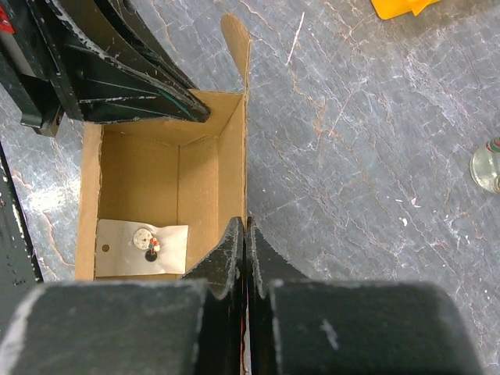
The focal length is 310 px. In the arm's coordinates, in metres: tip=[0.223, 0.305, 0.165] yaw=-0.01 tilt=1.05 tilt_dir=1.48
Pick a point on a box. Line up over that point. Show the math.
Box: pixel (157, 172)
Spot straight below the gripper: (223, 232)
Error right in the picture ≈ -0.062 m
Error up in the picture ≈ 0.052 m
Picture right, in the arm's axes = (cos(yaw), sin(yaw)) = (cos(-0.01), sin(-0.01)) = (1.000, -0.010)
Picture up, in the arm's axes = (-sin(yaw), cos(yaw)) = (0.010, 1.000)
Move = error right * picture right + error up * picture up = -0.062 * (1.000, -0.010) + 0.052 * (0.010, 1.000) = (-0.061, 0.053) m
New position = tip + move = (0.223, 0.305) + (-0.061, 0.053) = (0.162, 0.358) m
Length of the move = sqrt((-0.061)^2 + 0.053^2) = 0.081 m
Lined up before the move (within 0.02 m)? 0.081 >= 0.02, so no
